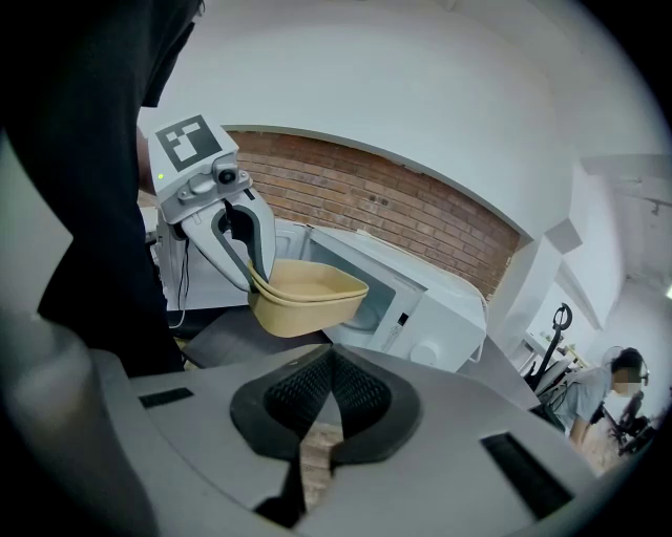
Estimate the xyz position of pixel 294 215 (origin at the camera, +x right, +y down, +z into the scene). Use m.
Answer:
(-0.257, -0.312, 0.915)

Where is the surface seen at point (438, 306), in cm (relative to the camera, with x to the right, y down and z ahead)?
(13.0, 5.1, 18.0)

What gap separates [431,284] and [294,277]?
8.97 inches

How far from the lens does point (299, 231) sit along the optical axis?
416mm

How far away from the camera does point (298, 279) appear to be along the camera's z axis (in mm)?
269

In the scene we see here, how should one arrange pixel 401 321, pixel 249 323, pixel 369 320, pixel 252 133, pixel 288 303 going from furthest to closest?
1. pixel 252 133
2. pixel 369 320
3. pixel 249 323
4. pixel 401 321
5. pixel 288 303

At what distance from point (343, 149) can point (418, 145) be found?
395mm

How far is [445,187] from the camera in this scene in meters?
0.755

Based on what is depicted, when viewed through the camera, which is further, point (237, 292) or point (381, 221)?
point (381, 221)

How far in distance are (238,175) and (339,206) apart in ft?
2.573

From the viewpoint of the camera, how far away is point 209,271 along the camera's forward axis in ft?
1.033

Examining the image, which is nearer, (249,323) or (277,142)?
(249,323)

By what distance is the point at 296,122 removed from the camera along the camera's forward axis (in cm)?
63.2

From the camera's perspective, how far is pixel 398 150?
2.071ft

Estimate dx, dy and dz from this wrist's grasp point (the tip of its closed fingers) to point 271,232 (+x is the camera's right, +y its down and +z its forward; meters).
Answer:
(-0.067, -0.092, 0.063)

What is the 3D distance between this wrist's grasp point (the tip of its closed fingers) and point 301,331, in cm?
7.4

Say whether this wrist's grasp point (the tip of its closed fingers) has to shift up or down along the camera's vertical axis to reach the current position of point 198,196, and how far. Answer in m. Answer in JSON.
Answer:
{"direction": "up", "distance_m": 0.123}

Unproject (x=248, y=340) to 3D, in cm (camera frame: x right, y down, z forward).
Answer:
(-20.4, 16.9, 31.8)

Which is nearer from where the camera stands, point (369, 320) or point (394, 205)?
point (369, 320)

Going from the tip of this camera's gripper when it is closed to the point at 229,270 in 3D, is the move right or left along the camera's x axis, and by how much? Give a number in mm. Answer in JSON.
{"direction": "left", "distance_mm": 97}

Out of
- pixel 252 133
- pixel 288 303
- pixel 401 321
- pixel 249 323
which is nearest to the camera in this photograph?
pixel 288 303

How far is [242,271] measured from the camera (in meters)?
0.142

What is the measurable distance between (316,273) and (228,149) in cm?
22.3

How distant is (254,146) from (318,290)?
1076 mm

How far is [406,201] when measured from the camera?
0.817m

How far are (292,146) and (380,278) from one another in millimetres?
951

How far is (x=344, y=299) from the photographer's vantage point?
189 mm
